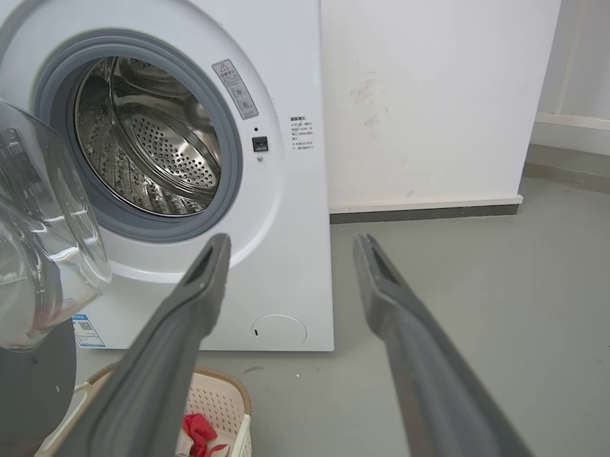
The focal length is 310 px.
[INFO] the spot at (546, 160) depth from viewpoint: 1348 mm.
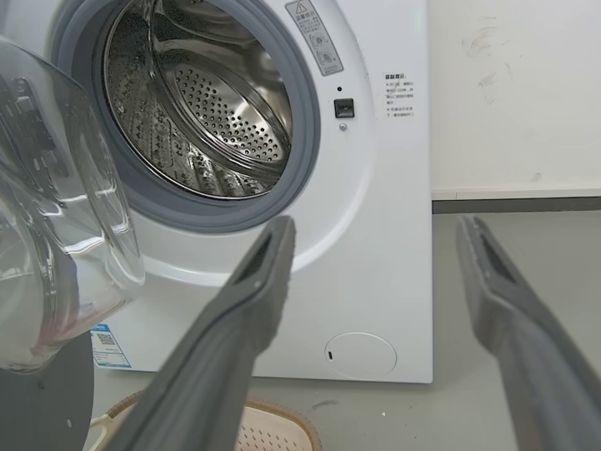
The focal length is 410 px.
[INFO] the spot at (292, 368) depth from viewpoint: 705 mm.
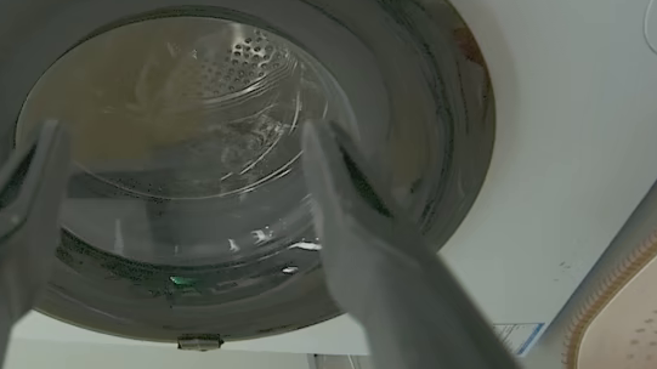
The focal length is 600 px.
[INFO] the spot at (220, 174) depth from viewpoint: 621 mm.
